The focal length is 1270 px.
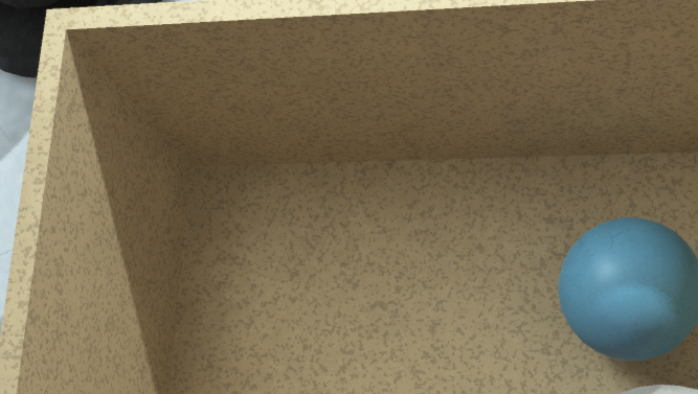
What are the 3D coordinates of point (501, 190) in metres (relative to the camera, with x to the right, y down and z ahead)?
(0.079, -0.003, 0.657)

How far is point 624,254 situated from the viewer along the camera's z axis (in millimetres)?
566

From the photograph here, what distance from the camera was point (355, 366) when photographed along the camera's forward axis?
2.107 feet

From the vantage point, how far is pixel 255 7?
53.0cm

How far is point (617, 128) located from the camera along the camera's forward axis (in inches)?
24.34

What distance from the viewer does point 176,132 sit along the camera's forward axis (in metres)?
0.652

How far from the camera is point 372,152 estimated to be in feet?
2.182

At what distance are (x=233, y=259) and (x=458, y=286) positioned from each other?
122 mm

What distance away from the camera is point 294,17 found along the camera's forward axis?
0.525 meters

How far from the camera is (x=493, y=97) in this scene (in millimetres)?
592

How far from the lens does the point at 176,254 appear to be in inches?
26.53

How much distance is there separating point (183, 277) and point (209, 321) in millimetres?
30

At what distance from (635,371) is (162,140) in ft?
0.870

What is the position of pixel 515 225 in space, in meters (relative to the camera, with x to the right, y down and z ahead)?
(0.085, 0.014, 0.649)

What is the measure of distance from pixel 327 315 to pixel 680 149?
19.8cm

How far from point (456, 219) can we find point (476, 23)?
0.159m

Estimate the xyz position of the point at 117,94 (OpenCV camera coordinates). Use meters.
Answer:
(-0.110, -0.049, 0.601)
